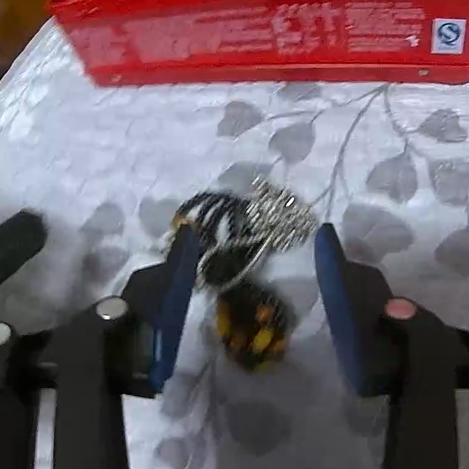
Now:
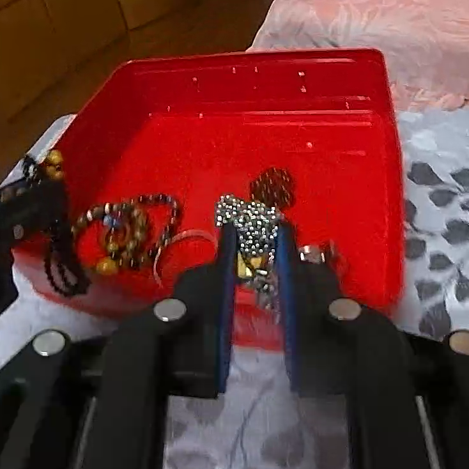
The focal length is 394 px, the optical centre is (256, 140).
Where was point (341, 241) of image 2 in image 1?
out of view
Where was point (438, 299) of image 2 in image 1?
out of view
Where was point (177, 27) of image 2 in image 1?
out of view
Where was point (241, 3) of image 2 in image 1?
out of view
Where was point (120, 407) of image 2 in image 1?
on the gripper
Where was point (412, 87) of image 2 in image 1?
out of view
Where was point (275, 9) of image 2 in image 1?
out of view
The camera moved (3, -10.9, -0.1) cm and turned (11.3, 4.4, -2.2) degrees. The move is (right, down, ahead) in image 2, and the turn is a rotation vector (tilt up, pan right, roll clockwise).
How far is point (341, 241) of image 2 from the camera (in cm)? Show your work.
In image 1: out of view, so can't triangulate
Depth by eye ≈ 25.5 cm
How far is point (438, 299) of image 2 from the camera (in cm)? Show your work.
In image 1: out of view, so can't triangulate
Depth by eye ≈ 20.5 cm
